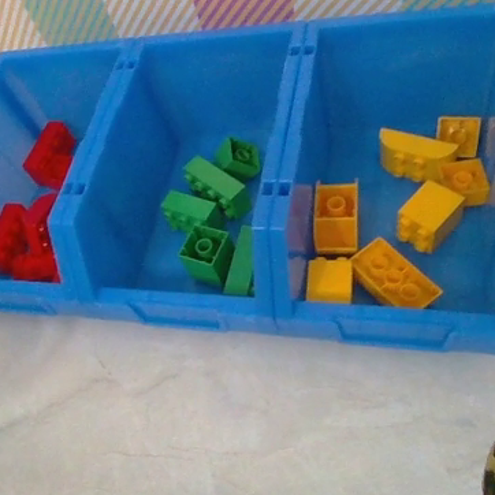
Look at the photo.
Question: Distance between end-effector fingertips and the green lego at [205, 255]? I need it in centimetres.
Answer: 33.7

Question: Distance between end-effector fingertips and the blue plastic three-compartment bin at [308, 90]? I need it in centimetres.
Answer: 34.6

